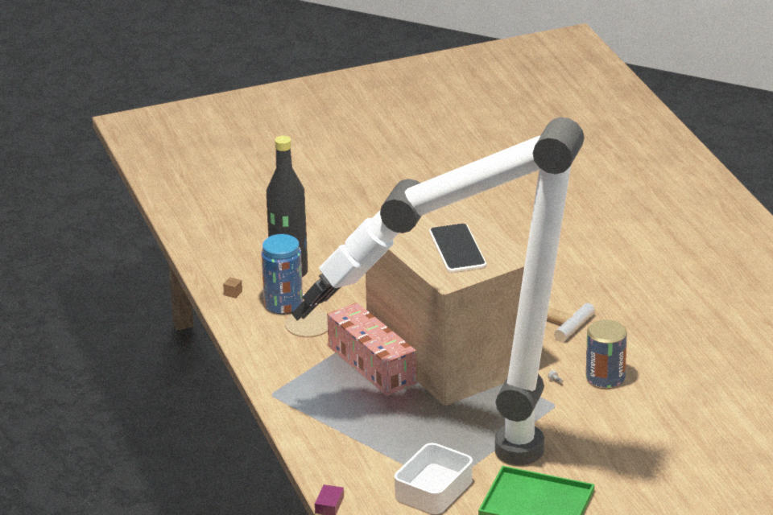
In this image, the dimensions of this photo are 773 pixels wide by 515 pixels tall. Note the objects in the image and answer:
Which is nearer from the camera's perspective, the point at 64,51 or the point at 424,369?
the point at 424,369

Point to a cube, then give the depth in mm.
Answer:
(233, 287), 4945 mm

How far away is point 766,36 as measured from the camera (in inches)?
276.42

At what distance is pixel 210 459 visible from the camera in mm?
5696

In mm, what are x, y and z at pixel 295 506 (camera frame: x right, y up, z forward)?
(-199, -548, 5543)

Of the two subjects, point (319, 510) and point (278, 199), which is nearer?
point (319, 510)

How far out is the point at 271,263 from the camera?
4.84 metres

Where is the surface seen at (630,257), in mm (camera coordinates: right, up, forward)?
(488, -1, 5053)

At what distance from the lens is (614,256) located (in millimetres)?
5060

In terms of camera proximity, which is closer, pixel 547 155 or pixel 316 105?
pixel 547 155

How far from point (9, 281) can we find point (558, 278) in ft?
6.12

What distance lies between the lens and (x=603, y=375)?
4.65m

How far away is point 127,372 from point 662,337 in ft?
5.40

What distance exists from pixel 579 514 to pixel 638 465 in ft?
0.64

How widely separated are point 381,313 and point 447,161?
729 mm

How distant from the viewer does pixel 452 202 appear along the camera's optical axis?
14.125 ft

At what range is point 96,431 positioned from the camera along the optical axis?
19.007ft

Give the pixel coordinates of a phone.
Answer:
(457, 248)

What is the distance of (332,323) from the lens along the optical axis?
187.31 inches
